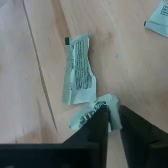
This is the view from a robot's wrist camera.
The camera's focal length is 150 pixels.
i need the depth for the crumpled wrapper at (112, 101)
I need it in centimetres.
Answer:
11.6
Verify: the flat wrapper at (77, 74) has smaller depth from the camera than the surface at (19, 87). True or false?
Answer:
true
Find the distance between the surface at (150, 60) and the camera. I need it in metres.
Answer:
0.110
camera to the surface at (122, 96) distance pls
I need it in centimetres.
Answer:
11.8
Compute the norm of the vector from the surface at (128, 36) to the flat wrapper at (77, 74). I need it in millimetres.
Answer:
52
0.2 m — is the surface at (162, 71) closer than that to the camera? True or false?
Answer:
true
